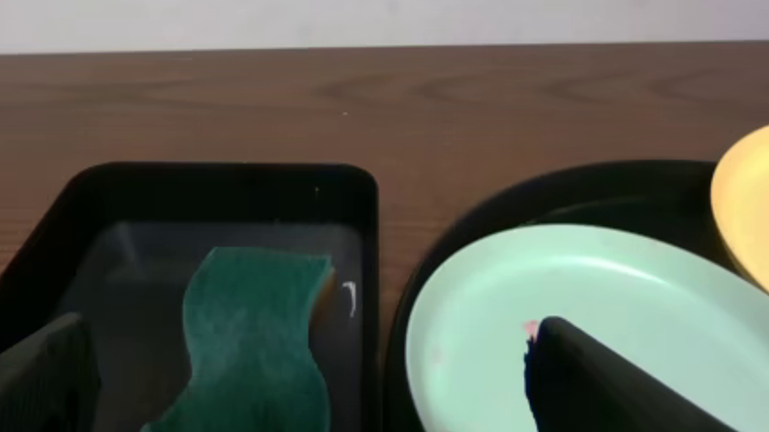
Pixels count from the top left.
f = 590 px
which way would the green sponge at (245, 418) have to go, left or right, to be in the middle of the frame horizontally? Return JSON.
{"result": "right"}
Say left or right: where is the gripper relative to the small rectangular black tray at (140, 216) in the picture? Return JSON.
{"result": "right"}
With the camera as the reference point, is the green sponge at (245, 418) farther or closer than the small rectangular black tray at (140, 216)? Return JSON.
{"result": "closer"}
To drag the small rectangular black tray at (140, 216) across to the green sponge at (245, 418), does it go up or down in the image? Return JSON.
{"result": "down"}
